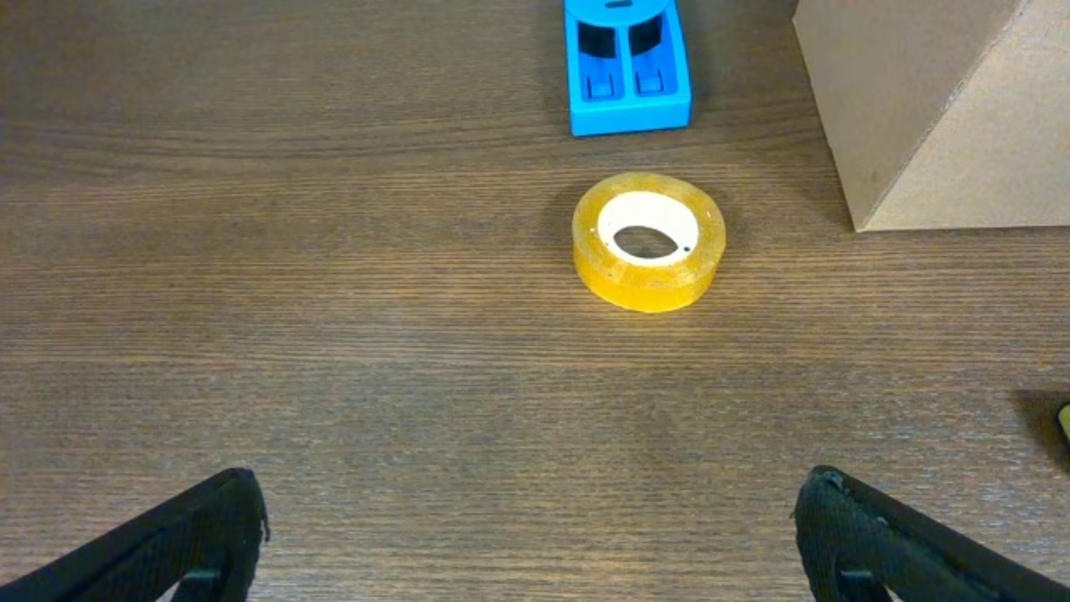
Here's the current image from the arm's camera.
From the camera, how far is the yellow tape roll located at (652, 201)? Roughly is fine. Somewhere near 8 in.
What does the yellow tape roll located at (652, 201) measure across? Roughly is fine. Just about 2 in.
